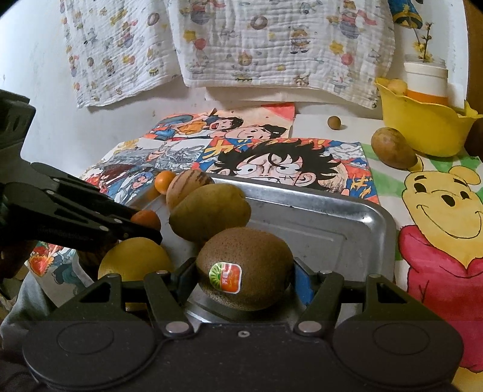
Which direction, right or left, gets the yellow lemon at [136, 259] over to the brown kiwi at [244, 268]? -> right
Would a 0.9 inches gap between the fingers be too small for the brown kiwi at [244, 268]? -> yes
